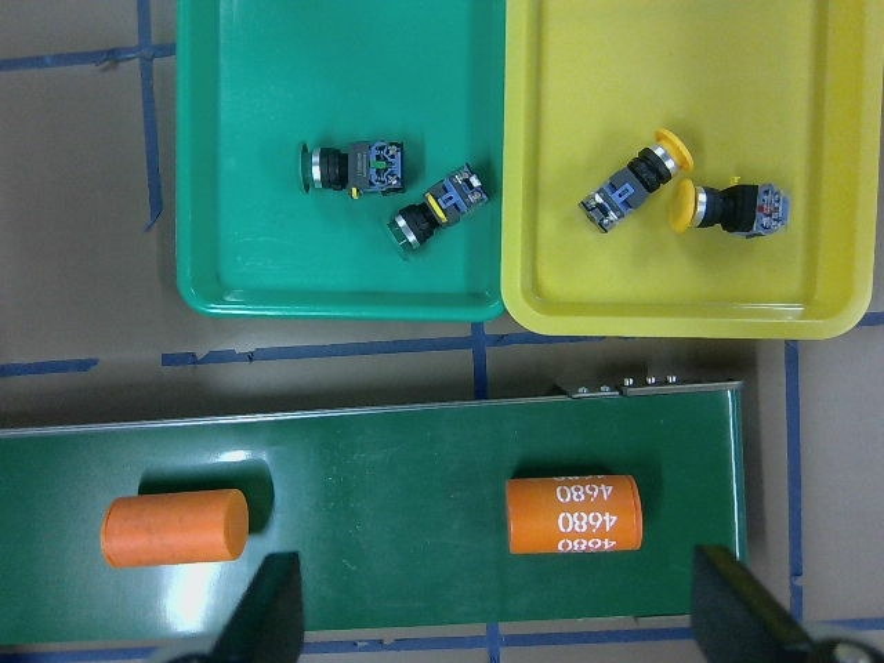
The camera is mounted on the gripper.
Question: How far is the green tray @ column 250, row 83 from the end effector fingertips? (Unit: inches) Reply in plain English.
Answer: roughly 17.4 inches

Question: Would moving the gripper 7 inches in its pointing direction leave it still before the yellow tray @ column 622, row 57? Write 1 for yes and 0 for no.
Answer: 1

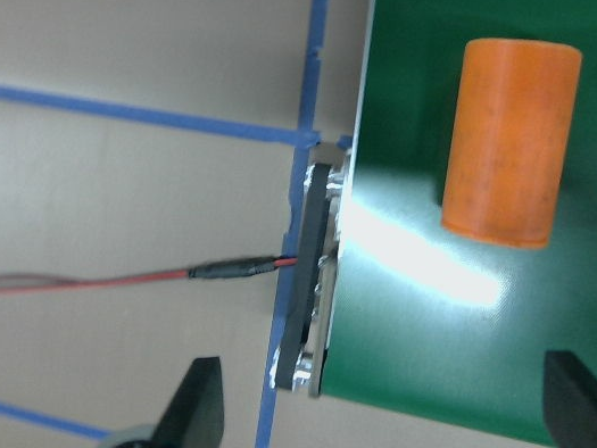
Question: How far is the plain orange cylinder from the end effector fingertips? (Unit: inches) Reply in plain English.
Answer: roughly 4.3 inches

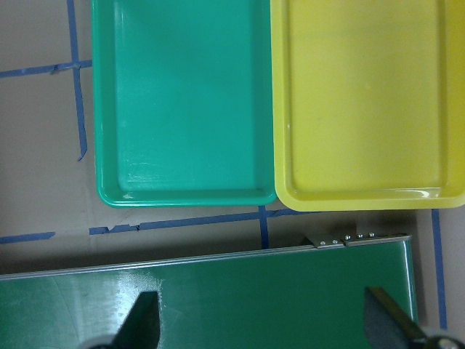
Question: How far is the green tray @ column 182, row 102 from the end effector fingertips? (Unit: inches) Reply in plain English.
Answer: roughly 14.1 inches

